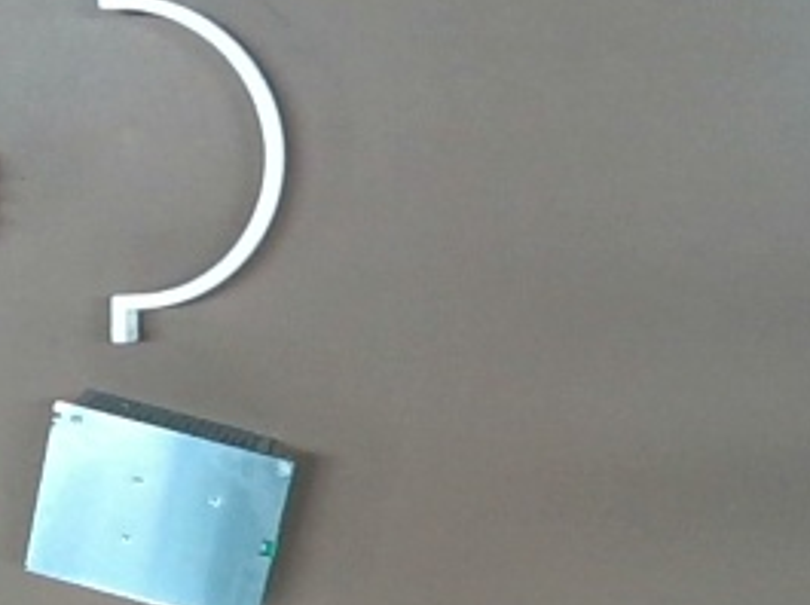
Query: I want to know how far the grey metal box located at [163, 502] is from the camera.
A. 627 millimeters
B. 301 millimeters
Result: A
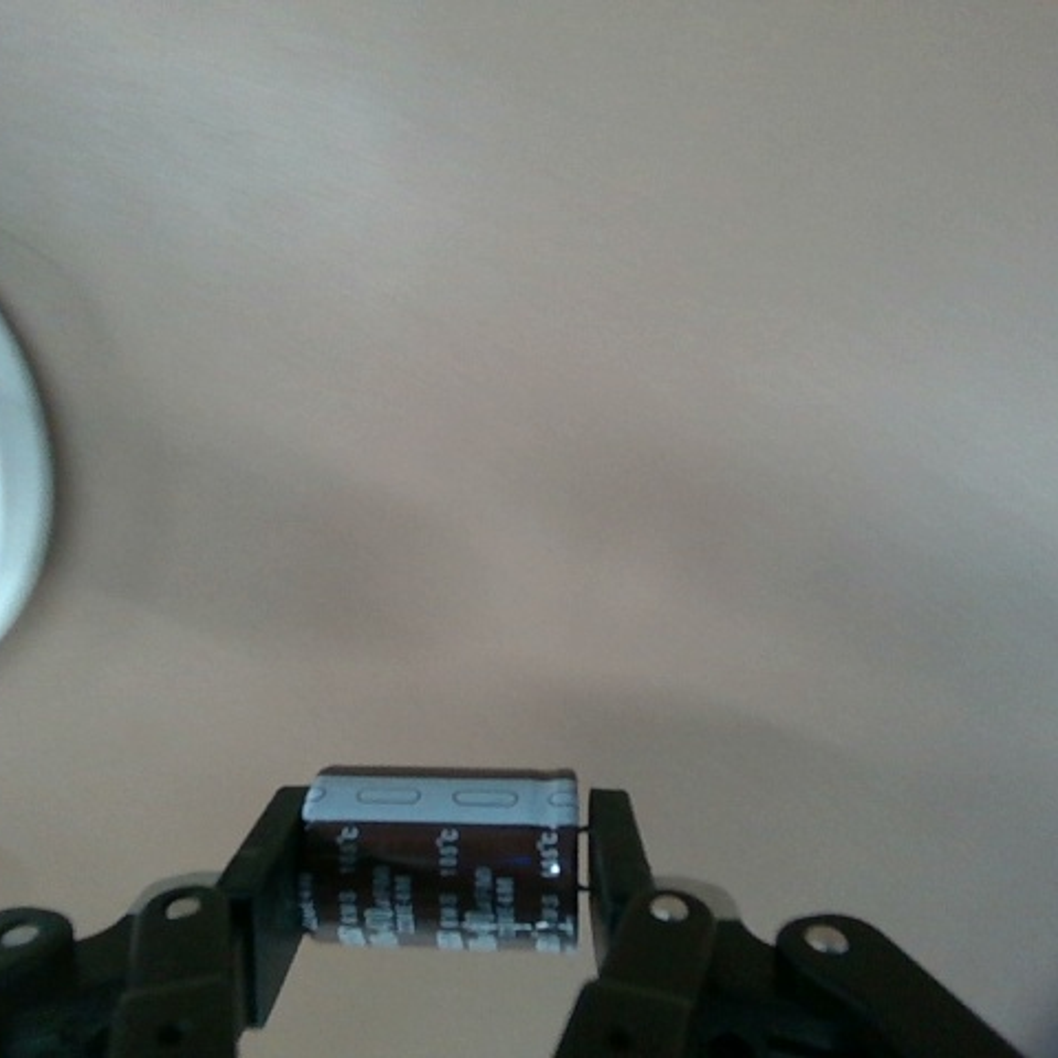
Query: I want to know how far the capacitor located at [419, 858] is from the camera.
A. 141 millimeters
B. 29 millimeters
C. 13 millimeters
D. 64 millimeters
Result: A
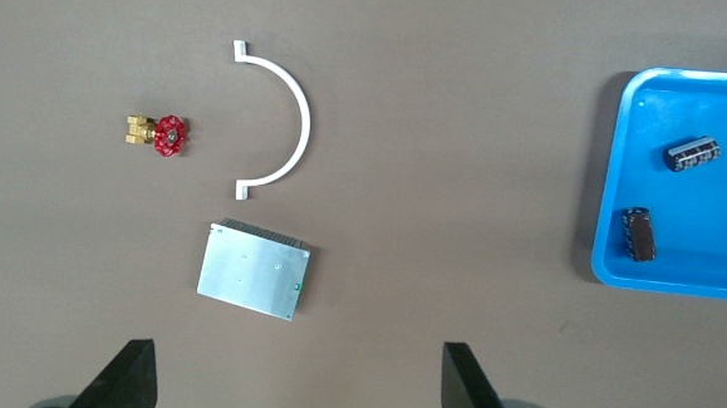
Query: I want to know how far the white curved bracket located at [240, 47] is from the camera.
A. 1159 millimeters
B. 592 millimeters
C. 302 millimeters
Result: B
